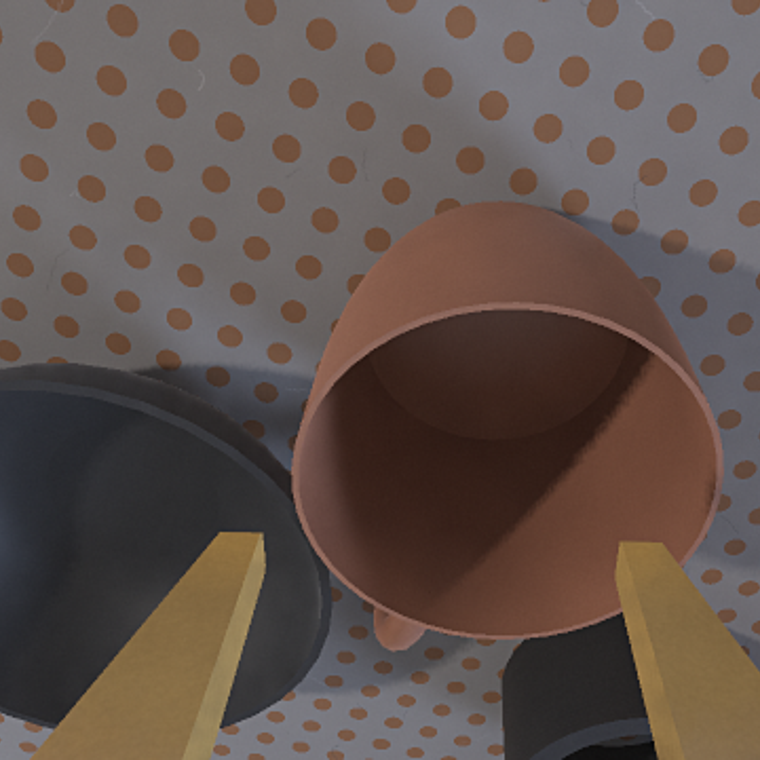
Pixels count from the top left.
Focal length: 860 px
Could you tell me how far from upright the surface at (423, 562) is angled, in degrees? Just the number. 1
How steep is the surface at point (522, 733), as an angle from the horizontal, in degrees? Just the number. 90
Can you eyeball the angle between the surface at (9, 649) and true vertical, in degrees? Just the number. 26
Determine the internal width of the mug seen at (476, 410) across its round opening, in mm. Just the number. 89
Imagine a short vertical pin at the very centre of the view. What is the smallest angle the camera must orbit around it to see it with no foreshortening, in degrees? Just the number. 57
